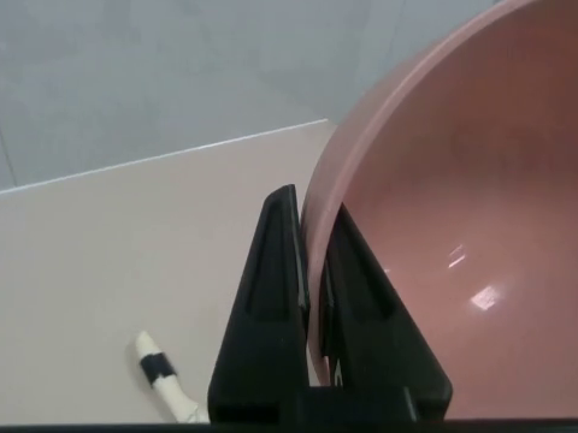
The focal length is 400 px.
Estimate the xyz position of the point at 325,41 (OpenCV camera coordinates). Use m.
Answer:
(0.071, -0.352, 0.794)

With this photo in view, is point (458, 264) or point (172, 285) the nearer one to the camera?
point (458, 264)

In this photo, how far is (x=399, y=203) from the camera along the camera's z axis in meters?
0.14

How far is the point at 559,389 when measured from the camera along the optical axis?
14.1 cm

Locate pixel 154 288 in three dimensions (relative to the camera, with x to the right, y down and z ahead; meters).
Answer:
(-0.151, 0.080, 0.430)

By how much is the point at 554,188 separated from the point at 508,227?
0.071ft

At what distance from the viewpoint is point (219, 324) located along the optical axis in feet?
1.33

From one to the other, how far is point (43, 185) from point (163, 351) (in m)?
0.36

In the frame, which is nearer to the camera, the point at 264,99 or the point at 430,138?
the point at 430,138

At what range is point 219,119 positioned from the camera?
2.349 feet

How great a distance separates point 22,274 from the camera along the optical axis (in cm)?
41.0

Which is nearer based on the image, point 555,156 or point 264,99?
point 555,156

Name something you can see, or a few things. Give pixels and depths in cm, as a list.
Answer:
- white-handled utensil [161, 375]: 32.9 cm
- bowl [493, 206]: 15.7 cm

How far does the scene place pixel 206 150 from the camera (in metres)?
0.72

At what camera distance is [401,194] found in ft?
0.47

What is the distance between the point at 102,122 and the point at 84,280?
10.33 inches

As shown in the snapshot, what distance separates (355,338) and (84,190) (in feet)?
1.92

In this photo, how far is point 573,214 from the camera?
15.3 centimetres
